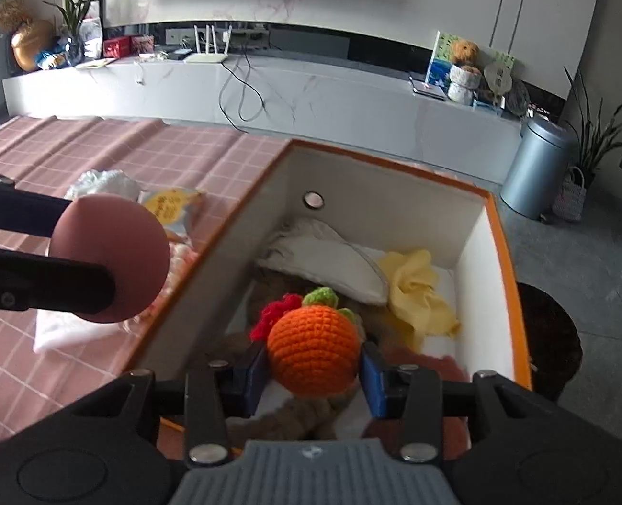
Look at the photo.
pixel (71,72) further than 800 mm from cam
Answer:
Yes
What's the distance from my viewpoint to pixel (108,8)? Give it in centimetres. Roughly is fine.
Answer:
Around 149 cm
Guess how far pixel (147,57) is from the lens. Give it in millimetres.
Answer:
Around 1551 mm
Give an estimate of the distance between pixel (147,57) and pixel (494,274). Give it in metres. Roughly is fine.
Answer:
Around 1.94 m
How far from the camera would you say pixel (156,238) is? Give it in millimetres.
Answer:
Around 123 mm
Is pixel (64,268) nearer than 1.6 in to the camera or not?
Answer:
No
